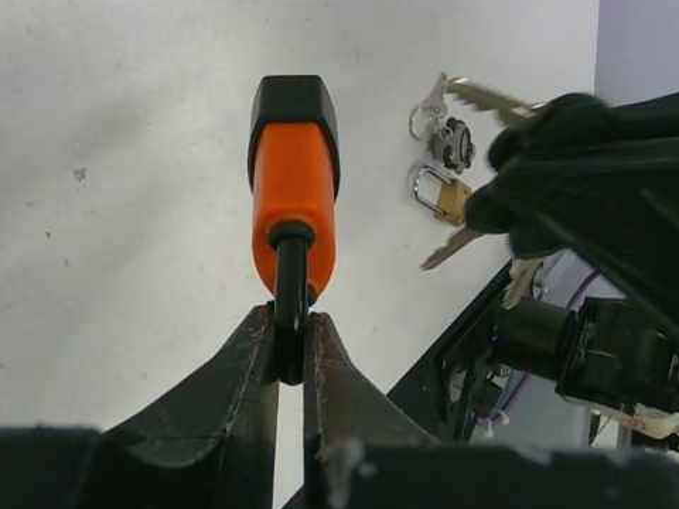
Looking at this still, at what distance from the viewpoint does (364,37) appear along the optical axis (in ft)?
1.05

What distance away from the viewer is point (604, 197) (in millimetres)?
161

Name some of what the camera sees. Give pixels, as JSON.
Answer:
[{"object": "key ring", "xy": [419, 122]}]

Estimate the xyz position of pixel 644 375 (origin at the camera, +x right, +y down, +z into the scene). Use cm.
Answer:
(21.3, 8.5, 43.6)

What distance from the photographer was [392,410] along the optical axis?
0.09 m

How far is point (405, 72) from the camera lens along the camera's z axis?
35.9cm

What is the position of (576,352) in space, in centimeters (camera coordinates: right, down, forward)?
(17.8, 7.4, 46.9)

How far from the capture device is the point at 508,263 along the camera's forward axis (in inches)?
21.61

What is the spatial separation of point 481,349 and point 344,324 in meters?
0.20

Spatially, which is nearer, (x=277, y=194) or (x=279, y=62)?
(x=277, y=194)

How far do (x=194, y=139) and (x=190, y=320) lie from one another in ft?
0.25

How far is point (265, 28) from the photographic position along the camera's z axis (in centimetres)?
26.4

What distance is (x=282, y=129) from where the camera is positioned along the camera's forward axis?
146mm

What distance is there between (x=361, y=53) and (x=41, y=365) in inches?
8.54

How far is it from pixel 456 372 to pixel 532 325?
0.07m

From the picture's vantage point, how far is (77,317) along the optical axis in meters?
0.22

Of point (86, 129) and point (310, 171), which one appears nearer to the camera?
point (310, 171)

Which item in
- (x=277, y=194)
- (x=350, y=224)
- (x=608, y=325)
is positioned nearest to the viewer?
(x=277, y=194)
